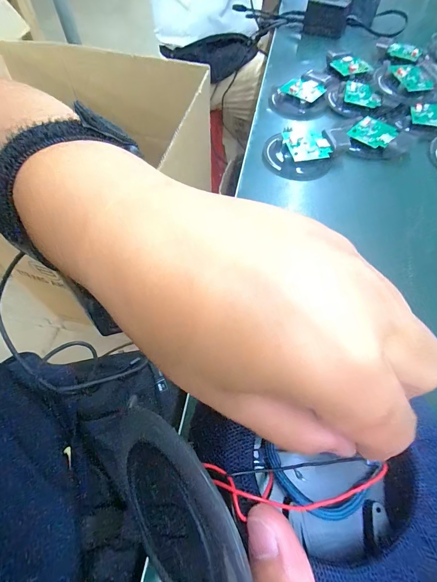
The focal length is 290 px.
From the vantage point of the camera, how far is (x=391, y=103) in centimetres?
42.8

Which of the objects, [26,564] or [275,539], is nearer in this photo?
[275,539]

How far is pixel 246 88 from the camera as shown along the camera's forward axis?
907 mm

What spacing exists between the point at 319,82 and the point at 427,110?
0.163m

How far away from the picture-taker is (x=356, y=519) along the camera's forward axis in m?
0.130

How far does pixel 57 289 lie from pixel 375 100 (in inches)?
42.09

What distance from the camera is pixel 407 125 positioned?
40.9 cm

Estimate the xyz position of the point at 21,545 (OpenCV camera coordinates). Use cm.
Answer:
(-18.2, 23.5, 26.6)

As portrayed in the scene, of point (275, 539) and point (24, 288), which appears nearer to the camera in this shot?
point (275, 539)

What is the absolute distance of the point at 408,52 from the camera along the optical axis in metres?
0.513

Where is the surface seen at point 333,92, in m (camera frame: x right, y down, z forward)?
(0.178, -0.308, 0.447)

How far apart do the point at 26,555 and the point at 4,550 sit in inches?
0.76

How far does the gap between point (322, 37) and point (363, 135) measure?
36.0cm

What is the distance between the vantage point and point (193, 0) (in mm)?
812

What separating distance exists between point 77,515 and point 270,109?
1.925 ft

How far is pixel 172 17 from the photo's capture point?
0.856 m

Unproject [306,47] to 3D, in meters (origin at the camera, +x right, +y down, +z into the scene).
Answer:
(0.183, -0.507, 0.600)

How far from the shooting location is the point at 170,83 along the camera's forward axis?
674 millimetres

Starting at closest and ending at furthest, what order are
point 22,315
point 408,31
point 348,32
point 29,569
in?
point 29,569, point 348,32, point 408,31, point 22,315

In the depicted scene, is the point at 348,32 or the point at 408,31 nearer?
the point at 348,32

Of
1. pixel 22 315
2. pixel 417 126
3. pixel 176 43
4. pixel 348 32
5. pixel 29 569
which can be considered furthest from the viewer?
pixel 22 315

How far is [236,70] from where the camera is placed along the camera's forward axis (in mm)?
909

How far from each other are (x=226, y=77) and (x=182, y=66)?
1.231 ft
